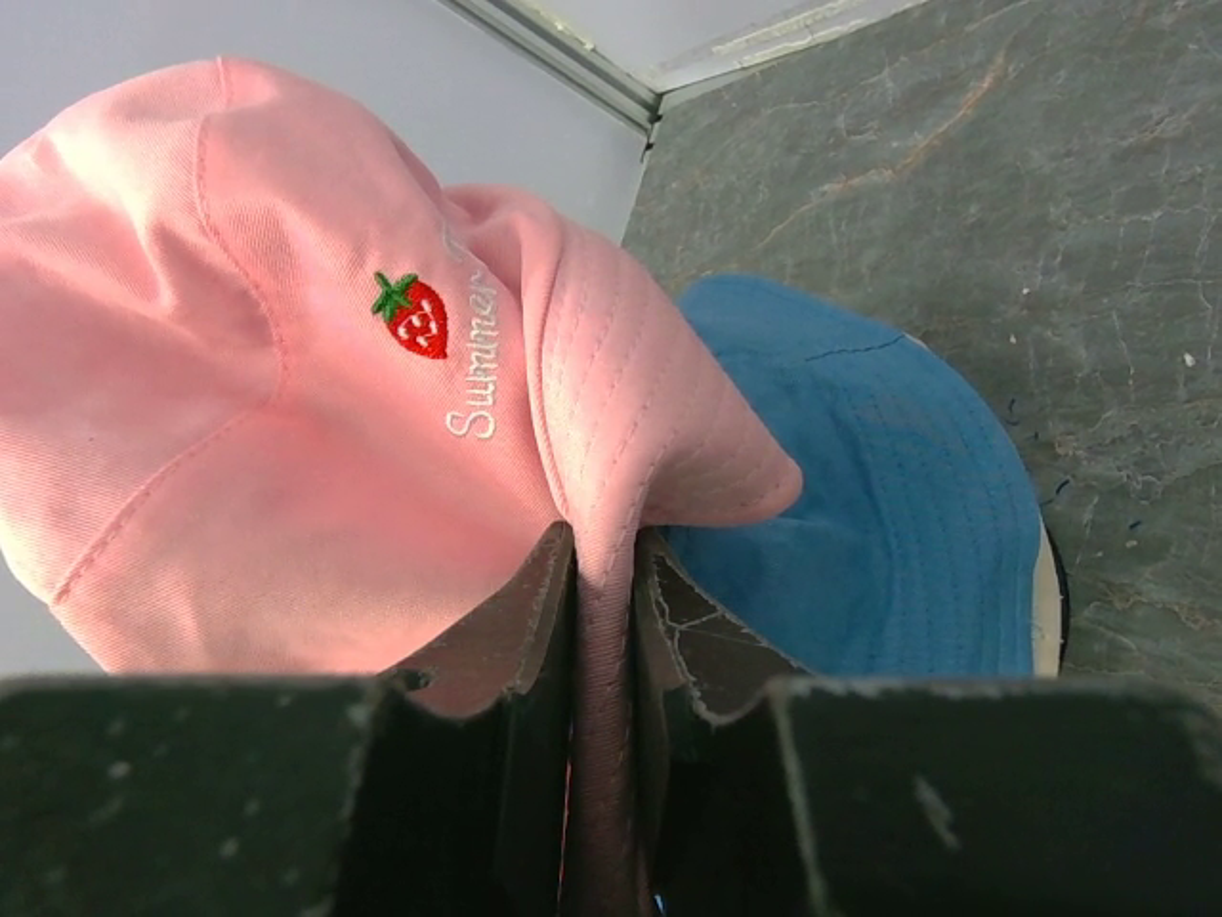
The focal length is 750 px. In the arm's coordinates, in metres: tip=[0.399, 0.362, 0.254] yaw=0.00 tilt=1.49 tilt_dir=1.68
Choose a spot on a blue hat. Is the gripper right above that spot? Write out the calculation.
Blue hat: at (902, 572)
Spot straight below the gripper: (825, 618)
Gap right in the picture ≈ 0.007 m
Gap up in the picture ≈ 0.018 m
Picture right, in the arm's axes = (cos(yaw), sin(yaw)) = (cos(0.00), sin(0.00)) = (1.000, 0.000)
Picture up, in the arm's axes = (-sin(yaw), cos(yaw)) = (0.000, 1.000)
Move = gap right × picture right + gap up × picture up = 0.007 × (1.000, 0.000) + 0.018 × (0.000, 1.000) = (0.007, 0.018) m
Target = tip + move = (0.399, 0.362) + (0.007, 0.018) = (0.406, 0.380) m
Distance to move = √(0.007² + 0.018²) = 0.019 m
Lined up (within 0.02 m)? 0.019 < 0.02, so yes
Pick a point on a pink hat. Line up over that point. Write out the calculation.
Pink hat: at (312, 381)
Spot straight below the gripper: (825, 618)
Gap right in the picture ≈ -0.022 m
Gap up in the picture ≈ 0.028 m
Picture right, in the arm's axes = (cos(yaw), sin(yaw)) = (cos(0.00), sin(0.00)) = (1.000, 0.000)
Picture up, in the arm's axes = (-sin(yaw), cos(yaw)) = (0.000, 1.000)
Move = gap right × picture right + gap up × picture up = -0.022 × (1.000, 0.000) + 0.028 × (0.000, 1.000) = (-0.022, 0.028) m
Target = tip + move = (0.399, 0.362) + (-0.022, 0.028) = (0.377, 0.390) m
Distance to move = √((-0.022)² + 0.028²) = 0.036 m
Lined up already (within 0.02 m)? 0.036 ≥ 0.02, so no
